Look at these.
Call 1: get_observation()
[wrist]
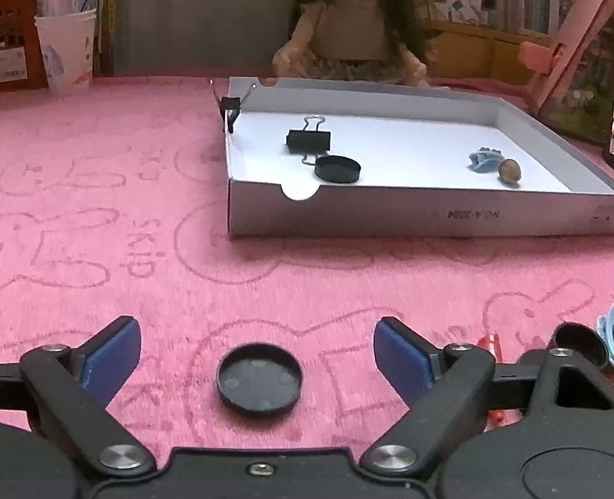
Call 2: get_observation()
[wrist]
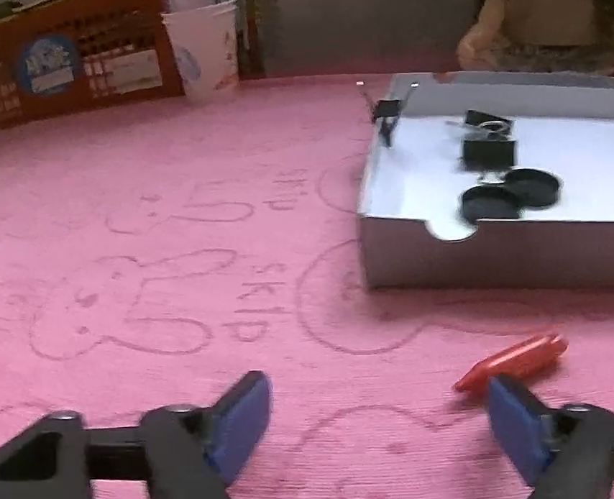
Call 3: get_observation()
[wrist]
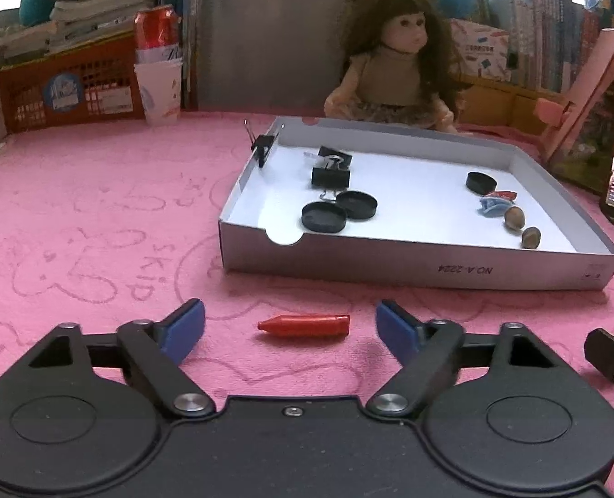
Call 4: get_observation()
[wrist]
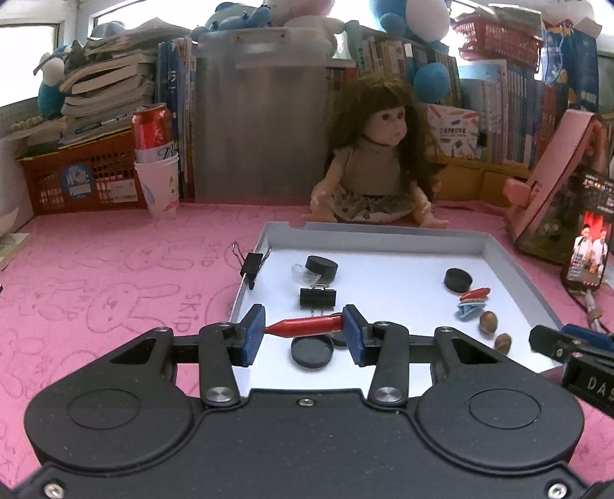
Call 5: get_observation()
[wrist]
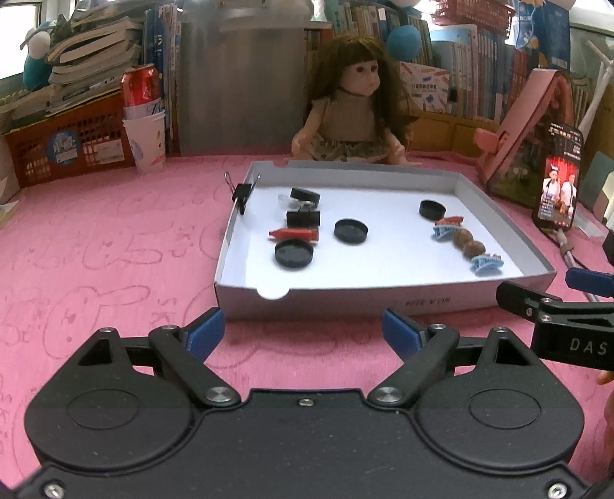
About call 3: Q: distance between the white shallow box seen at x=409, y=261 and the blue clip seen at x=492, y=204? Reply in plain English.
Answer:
About 15.2 cm.
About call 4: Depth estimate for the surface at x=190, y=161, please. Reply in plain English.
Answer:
46.3 cm from the camera.
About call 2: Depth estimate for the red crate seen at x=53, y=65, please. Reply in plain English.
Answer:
Maybe 58.7 cm.
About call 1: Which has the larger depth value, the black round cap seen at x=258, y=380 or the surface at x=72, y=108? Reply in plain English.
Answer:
The surface at x=72, y=108 sits farther back.
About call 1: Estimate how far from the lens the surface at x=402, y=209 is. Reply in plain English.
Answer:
Approximately 26.2 cm.
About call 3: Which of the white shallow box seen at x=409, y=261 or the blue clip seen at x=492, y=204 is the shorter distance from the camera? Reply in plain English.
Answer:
I'd say the white shallow box.
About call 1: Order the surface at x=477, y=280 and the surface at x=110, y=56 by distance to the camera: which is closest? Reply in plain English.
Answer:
The surface at x=477, y=280 is closest.
